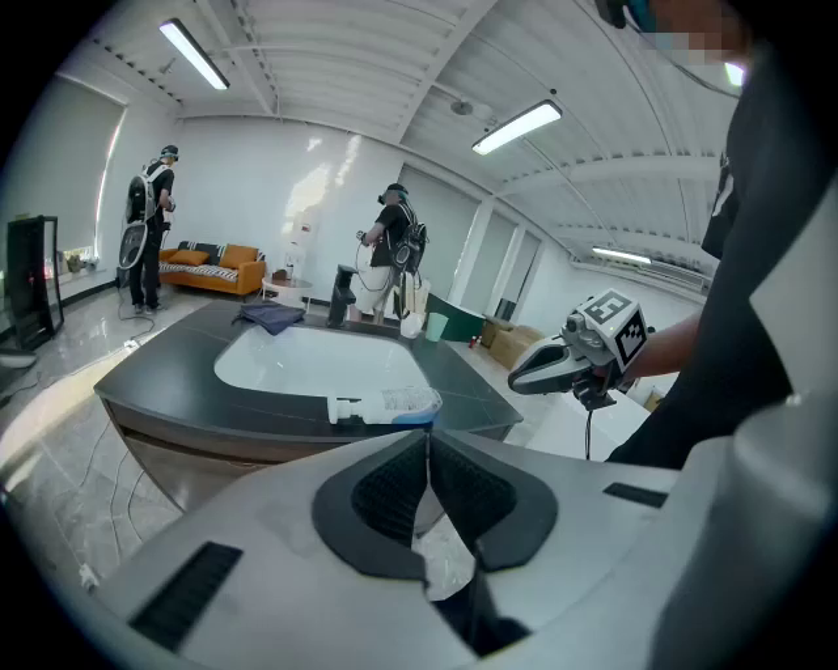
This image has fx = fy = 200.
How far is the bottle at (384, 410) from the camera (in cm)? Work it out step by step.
True size ≈ 4.7 cm
Opposite edges: (384, 390), (384, 423)
Size in pixels = 423 - 390 = 33 px
Depth = focal length * true size / size in pixels = 200 * 4.7 / 33 = 28.5 cm
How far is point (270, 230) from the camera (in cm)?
224.4
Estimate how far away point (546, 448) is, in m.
1.065
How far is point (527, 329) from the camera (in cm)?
311.6
